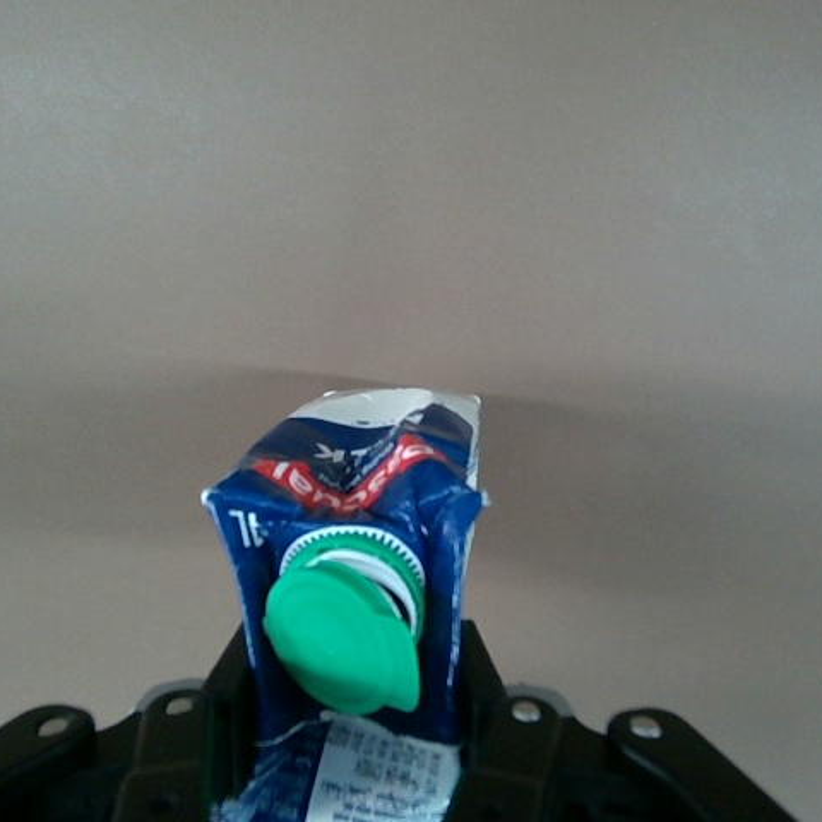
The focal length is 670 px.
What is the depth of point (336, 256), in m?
0.343
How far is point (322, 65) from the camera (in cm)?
32.0
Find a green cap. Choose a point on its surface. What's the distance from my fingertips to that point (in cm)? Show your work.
Where the fingertips would meet: at (366, 654), depth ≈ 16.4 cm
Green cap: at (334, 629), depth ≈ 12.4 cm
Ahead = object depth - fingertip depth = 12.4 - 16.4 = -4.0 cm
Right of the fingertips ≈ -0.3 cm
Down from the fingertips ≈ -1.9 cm
Straight-line distance = sqrt(ahead^2 + right^2 + down^2) = sqrt((-4.0)^2 + (-0.3)^2 + (-1.9)^2) = 4.4 cm
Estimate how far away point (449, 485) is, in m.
0.132
